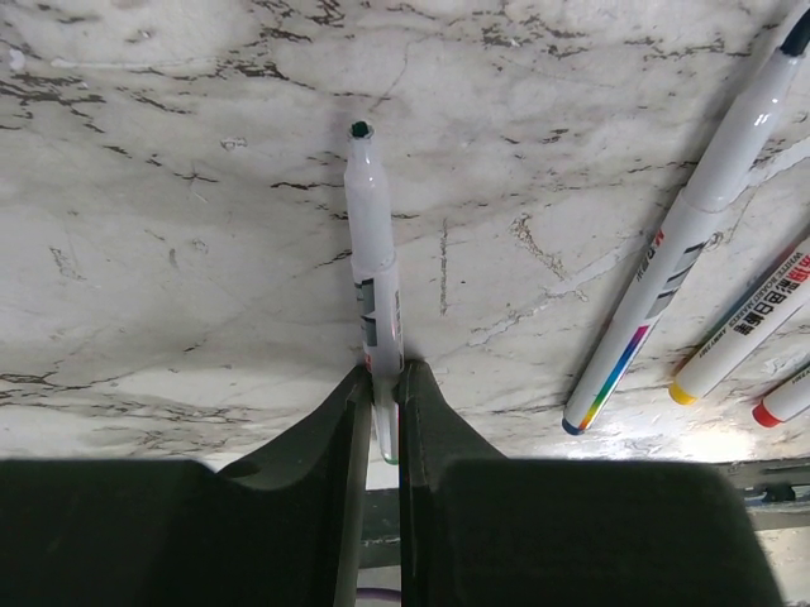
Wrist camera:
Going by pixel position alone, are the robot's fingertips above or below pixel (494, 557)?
In the shot, the robot's fingertips are above pixel (494, 557).
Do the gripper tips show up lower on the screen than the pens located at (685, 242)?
Yes.
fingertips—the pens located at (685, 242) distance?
The pens located at (685, 242) is 3.4 in away.
